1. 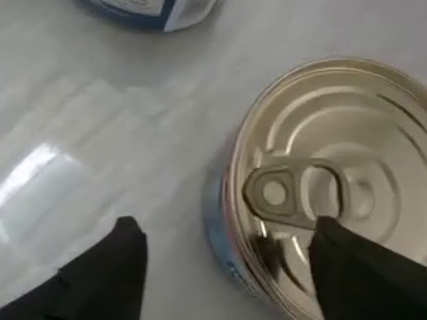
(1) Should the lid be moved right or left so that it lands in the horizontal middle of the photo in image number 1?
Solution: left
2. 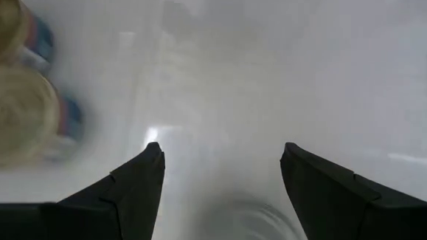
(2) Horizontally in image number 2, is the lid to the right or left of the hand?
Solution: left
